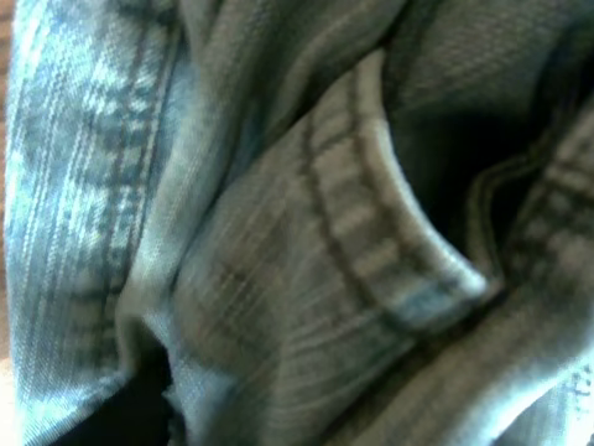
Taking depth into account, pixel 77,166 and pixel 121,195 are 0.8 cm apart.
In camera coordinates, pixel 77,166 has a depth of 5.9 cm.
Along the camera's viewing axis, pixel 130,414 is 6.3 cm out.
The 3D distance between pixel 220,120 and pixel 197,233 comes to 1.9 cm.
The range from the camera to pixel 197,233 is 6.7 cm.
